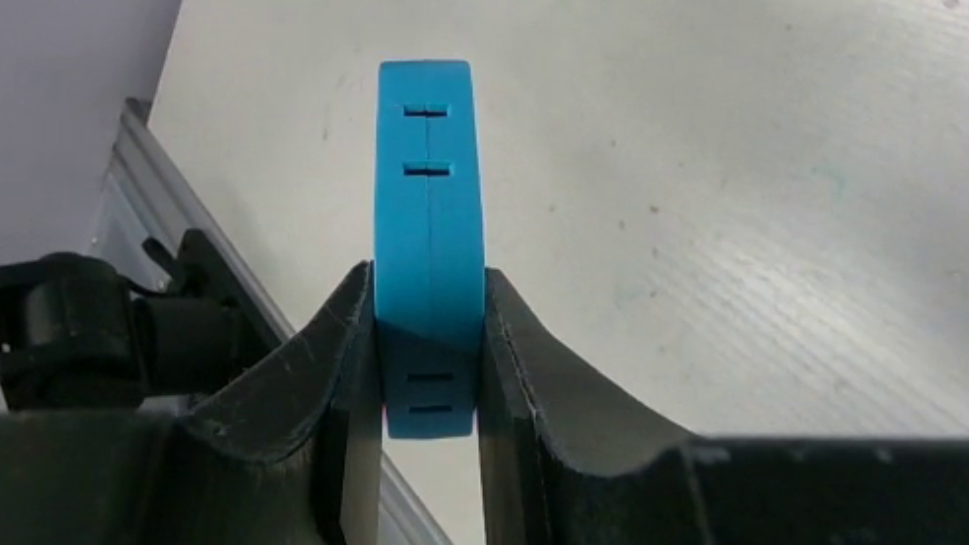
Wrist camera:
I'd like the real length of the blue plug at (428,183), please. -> approx. 64 mm
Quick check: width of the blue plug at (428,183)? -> approx. 16 mm
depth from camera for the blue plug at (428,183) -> approx. 123 mm
